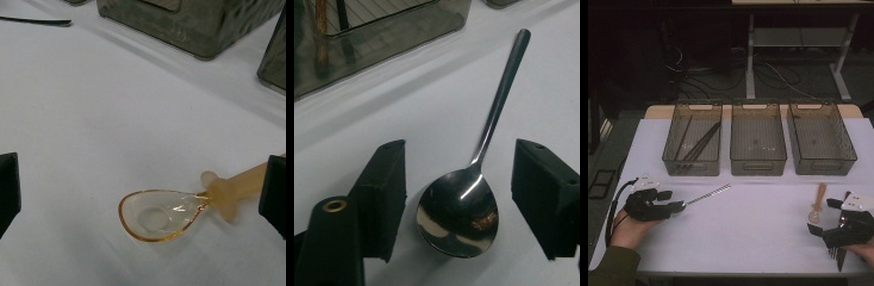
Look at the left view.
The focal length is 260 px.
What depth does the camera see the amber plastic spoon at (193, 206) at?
13.7 centimetres.
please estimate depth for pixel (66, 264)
12.0 centimetres.
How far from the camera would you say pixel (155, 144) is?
16.7 centimetres.
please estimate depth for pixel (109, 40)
25.0 centimetres.
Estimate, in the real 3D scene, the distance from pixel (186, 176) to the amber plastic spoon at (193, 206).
2.0 centimetres.
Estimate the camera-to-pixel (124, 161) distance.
15.9 centimetres.
